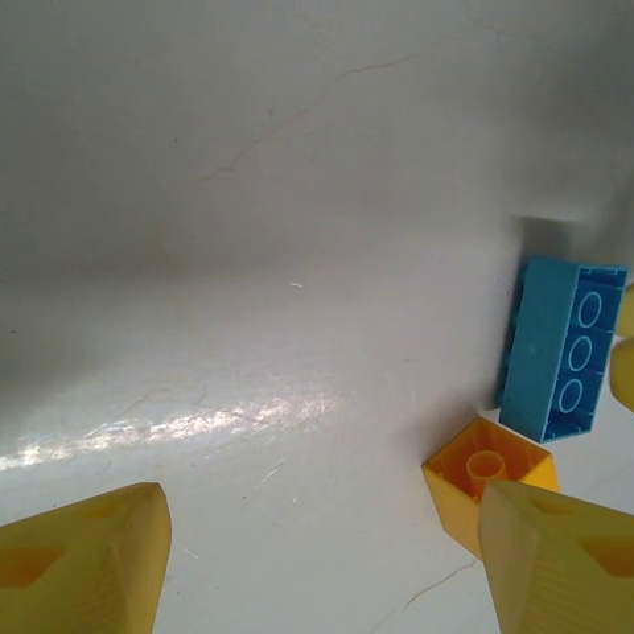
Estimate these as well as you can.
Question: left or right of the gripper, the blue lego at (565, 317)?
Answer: Right.

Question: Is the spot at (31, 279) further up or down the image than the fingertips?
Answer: Up.

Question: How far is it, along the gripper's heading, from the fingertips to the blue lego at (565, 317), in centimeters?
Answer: 8.8 cm.

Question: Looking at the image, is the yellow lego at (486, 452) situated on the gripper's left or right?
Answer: Right.

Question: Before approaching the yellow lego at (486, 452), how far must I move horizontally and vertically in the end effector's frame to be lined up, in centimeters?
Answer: Right 5.8 cm / down 4.9 cm.

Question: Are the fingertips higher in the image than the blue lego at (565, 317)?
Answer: No.

